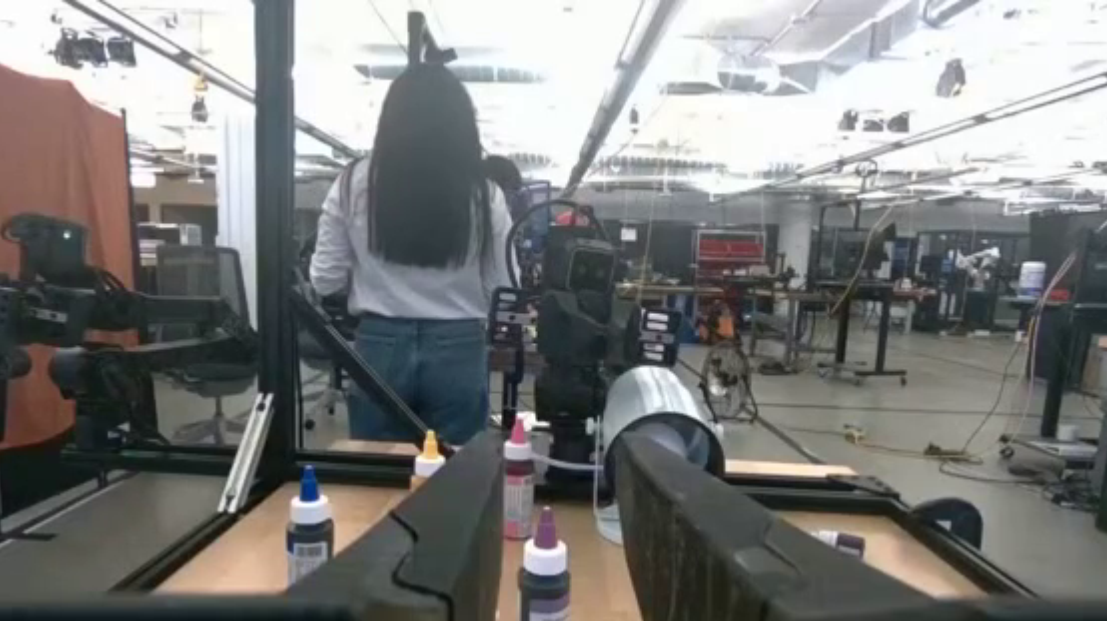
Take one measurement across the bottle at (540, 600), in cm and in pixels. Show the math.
Actual span ≈ 3.1 cm
Edge pixels: (519, 600), (567, 601)
Apparent span = sqrt((567 - 519)^2 + (601 - 600)^2) = 48 px
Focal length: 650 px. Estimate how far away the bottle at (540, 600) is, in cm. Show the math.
Distance from the camera = focal length * actual span / apparent span = 650 * 3.1 / 48 = 42.0 cm
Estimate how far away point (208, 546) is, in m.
0.617
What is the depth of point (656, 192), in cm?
488.1
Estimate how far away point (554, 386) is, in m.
0.715
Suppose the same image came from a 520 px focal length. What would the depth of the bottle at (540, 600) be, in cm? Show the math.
Distance from the camera = focal length * actual span / apparent span = 520 * 3.1 / 48 = 33.6 cm
